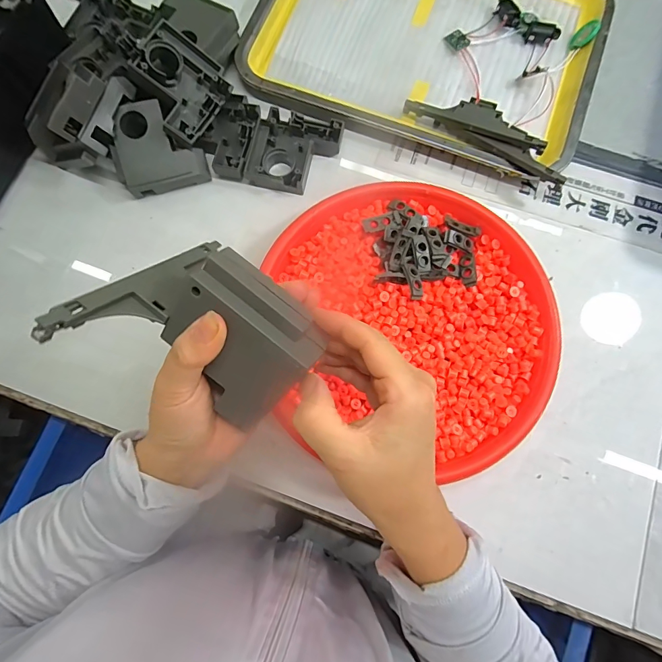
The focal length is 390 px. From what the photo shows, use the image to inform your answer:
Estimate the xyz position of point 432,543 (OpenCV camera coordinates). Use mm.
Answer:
(55, 116, 212)

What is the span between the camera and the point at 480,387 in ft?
1.072

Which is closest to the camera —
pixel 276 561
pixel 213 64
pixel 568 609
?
pixel 276 561

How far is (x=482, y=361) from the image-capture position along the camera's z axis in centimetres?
32.6

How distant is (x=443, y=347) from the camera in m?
0.332

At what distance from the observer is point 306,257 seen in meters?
0.349

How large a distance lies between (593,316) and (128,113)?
467 millimetres

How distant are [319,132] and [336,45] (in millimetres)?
112

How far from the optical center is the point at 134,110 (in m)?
0.354

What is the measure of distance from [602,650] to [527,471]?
358 millimetres

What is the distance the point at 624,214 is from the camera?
15.07 inches

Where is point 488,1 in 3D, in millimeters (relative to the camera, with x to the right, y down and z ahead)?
(175, -366, 430)

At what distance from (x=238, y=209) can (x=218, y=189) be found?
0.029 meters

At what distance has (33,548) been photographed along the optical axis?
253mm

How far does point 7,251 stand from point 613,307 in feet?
1.874

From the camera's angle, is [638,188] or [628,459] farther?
[638,188]

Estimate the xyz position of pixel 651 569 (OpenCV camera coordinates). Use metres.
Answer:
(0.260, 0.194, 0.315)

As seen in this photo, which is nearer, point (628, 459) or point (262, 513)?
point (628, 459)

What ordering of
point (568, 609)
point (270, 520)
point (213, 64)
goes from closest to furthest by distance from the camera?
point (568, 609)
point (213, 64)
point (270, 520)

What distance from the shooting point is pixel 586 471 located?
1.081 ft

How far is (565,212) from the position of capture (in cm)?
38.4

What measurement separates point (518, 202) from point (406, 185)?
12.2cm

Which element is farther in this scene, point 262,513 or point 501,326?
point 262,513
